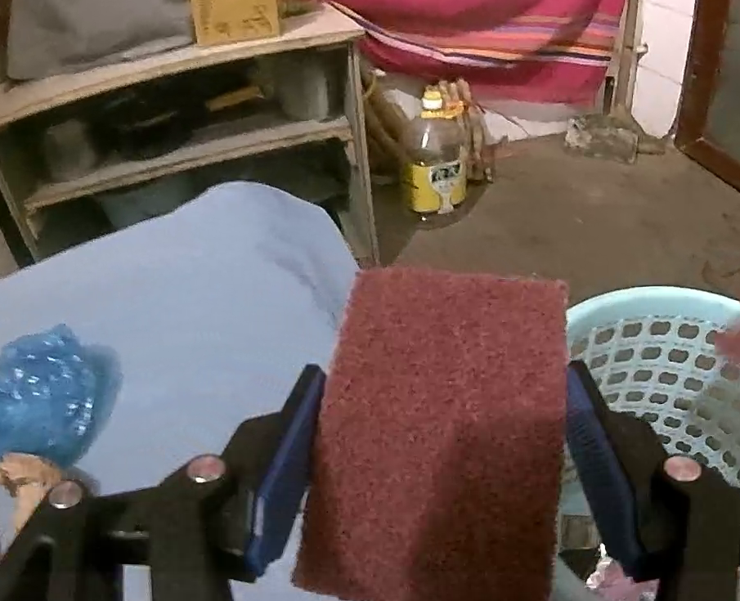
From this vantage point, how far off is the surface at column 273, row 247 in centimeters? -> It's roughly 41.1 cm from the lens.
Find the distance between the surface at column 273, row 247 and the surface at column 646, row 29. Measure in centimeters. -> approx 166.4 cm
camera to the surface at column 96, row 316 distance pls
Measure in centimeters. -> Approximately 36.4 cm.
Please tell me the depth of the surface at column 377, row 559 as seen from the camera. Measure in centimeters. -> 9.0 cm or so.
In the actual world, the surface at column 96, row 316 is how far from the surface at column 377, row 559 in centimeters? -> Around 35.3 cm, point to point.
Who's farther from the camera here, the surface at column 30, row 347 or the surface at column 646, row 29? -> The surface at column 646, row 29 is deeper.
Compared with the surface at column 602, row 83, is the surface at column 264, row 598 closer to the camera? True or false? -> true
